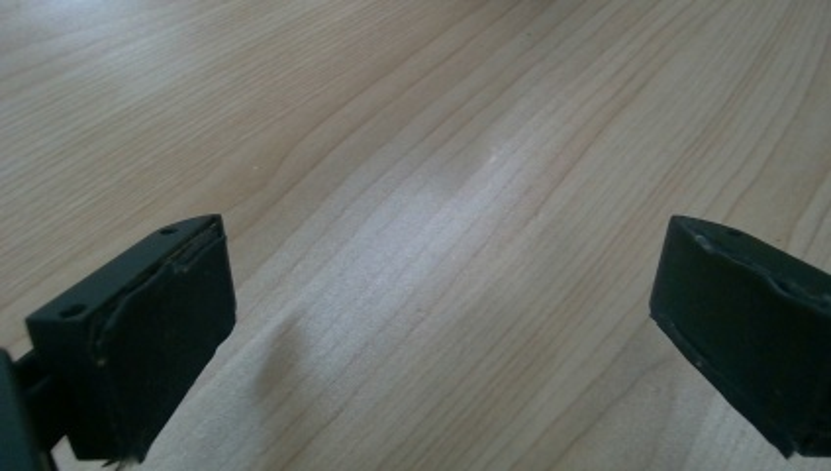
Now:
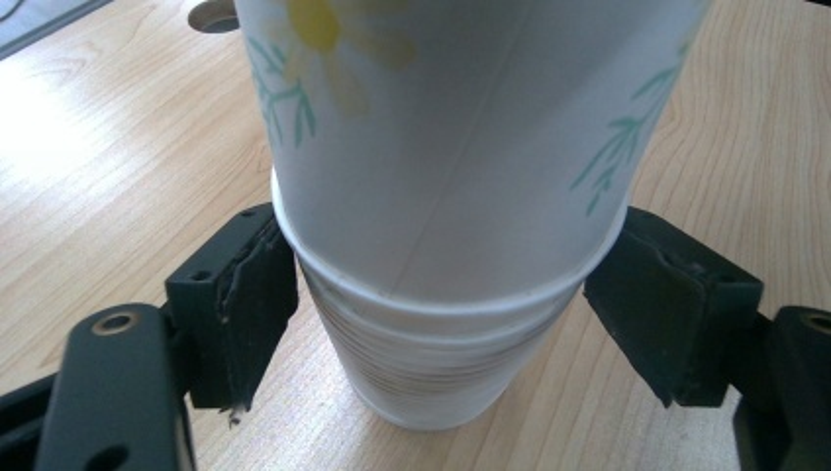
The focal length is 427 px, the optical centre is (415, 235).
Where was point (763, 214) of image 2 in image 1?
out of view
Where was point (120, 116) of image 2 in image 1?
out of view
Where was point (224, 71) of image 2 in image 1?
out of view
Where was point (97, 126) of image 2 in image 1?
out of view
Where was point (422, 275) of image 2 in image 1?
out of view
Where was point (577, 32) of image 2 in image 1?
out of view
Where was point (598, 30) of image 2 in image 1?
out of view
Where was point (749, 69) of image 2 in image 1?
out of view
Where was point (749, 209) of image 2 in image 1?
out of view
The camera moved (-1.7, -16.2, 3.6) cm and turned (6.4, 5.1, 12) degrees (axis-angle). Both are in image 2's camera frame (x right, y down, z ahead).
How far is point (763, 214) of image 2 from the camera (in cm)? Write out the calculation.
Match in image 1: out of view, so can't triangulate
Depth by eye ≈ 21.8 cm
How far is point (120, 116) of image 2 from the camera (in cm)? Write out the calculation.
Match in image 1: out of view, so can't triangulate
Depth by eye ≈ 25.5 cm
